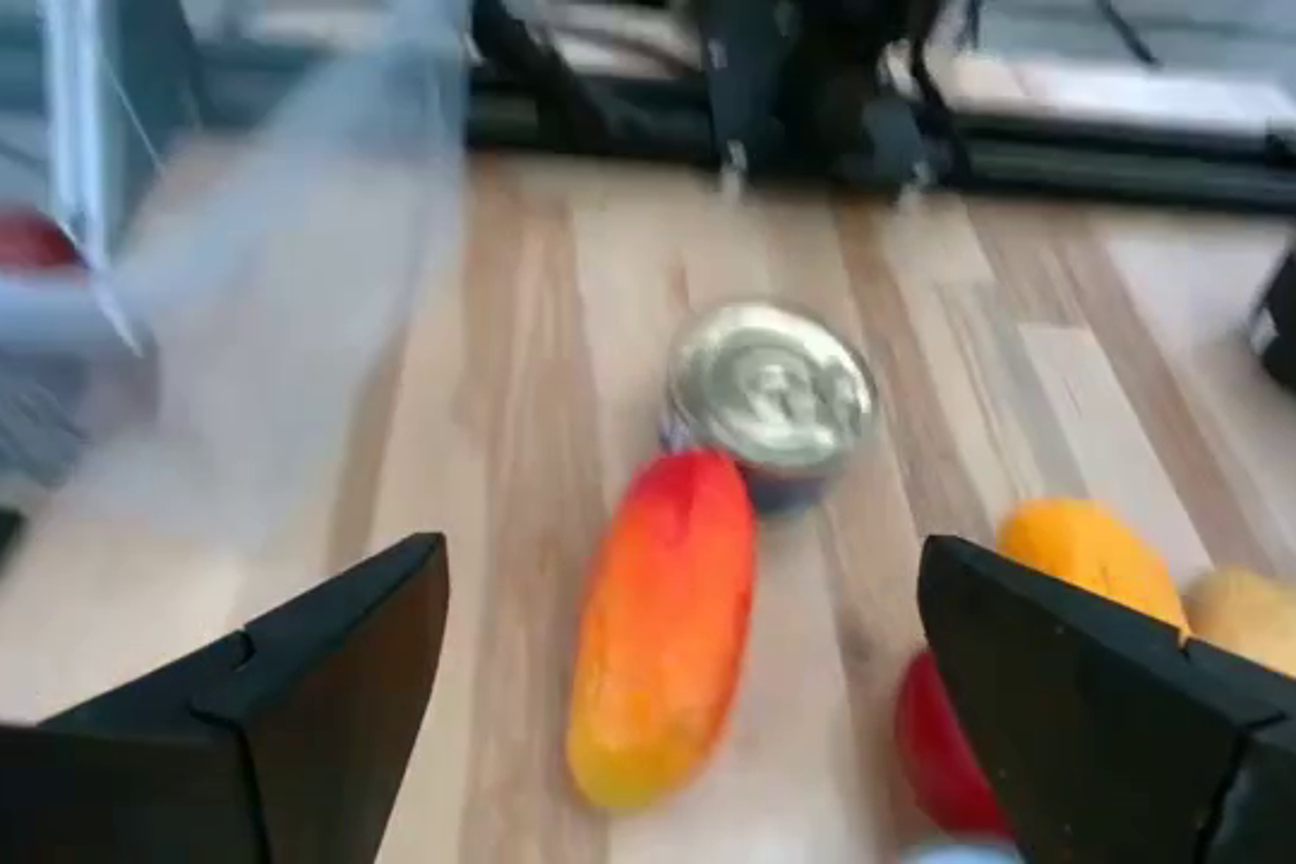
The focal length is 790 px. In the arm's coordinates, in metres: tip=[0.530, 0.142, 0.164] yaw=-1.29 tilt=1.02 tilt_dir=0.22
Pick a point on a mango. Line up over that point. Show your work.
Mango: at (661, 627)
Spot straight below the gripper: (591, 835)
Error right in the picture ≈ 0.016 m
Error up in the picture ≈ 0.047 m
Picture right, in the arm's axes = (cos(yaw), sin(yaw)) = (cos(-1.29), sin(-1.29)) = (0.277, -0.961)
Picture up, in the arm's axes = (-sin(yaw), cos(yaw)) = (0.961, 0.277)
Move = error right × picture right + error up × picture up = 0.016 × (0.277, -0.961) + 0.047 × (0.961, 0.277) = (0.050, -0.002) m
Goal = tip + move = (0.530, 0.142) + (0.050, -0.002) = (0.580, 0.140) m
Length of the move = √(0.050² + (-0.002)²) = 0.050 m
Lined up to begin with (within 0.02 m)? 0.050 ≥ 0.02, so no
